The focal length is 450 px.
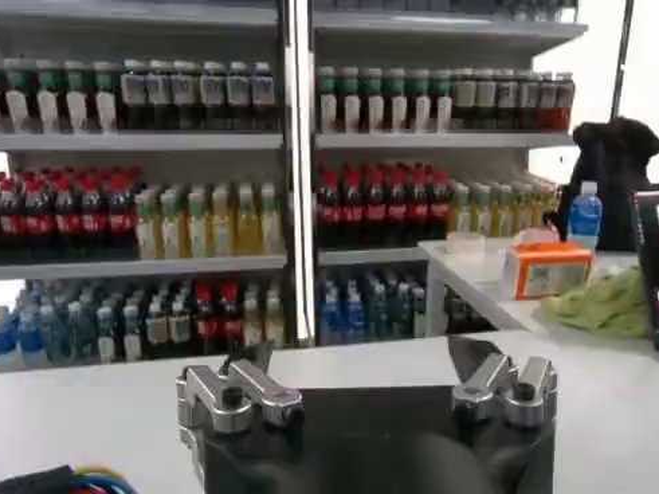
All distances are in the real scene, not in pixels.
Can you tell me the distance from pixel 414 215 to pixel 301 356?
87.6cm

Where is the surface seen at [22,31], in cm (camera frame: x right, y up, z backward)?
(-94.7, 66.3, -142.2)

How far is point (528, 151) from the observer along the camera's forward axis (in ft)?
5.759

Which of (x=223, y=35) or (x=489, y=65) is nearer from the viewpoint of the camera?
(x=223, y=35)

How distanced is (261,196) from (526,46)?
1072 mm

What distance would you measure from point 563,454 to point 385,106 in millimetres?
1142

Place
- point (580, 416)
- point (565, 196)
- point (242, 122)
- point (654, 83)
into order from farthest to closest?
point (654, 83), point (242, 122), point (565, 196), point (580, 416)

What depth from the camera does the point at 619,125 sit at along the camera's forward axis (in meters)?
1.233

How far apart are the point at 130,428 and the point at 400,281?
45.53 inches

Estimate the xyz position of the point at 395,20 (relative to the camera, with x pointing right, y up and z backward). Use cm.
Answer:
(19.6, 66.9, -131.4)

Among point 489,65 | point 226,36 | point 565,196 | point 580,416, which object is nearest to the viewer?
point 580,416

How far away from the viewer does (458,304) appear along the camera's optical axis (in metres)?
1.482

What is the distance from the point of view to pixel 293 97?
1.164 metres

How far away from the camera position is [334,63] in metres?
1.566

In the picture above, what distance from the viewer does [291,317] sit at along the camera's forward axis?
1416 millimetres

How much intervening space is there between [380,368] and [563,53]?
5.912 ft

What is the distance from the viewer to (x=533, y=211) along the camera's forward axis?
1.453 m

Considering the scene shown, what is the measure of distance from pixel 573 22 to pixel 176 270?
1.473 m

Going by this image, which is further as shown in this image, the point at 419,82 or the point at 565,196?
the point at 419,82

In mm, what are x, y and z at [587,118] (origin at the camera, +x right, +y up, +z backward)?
(1144, 568, -1909)

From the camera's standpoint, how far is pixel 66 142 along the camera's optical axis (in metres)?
1.247

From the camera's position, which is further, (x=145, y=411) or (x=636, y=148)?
(x=636, y=148)

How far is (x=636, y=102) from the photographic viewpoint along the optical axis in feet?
6.682
